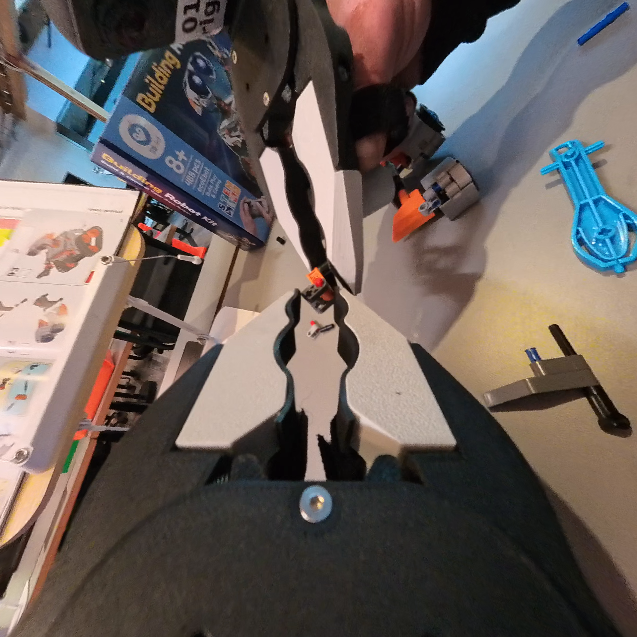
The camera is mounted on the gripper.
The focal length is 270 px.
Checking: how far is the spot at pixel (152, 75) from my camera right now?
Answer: 316 millimeters
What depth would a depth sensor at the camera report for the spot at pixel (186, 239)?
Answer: 3937 millimeters
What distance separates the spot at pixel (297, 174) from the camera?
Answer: 164 millimeters
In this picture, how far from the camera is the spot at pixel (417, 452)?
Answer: 62 millimeters
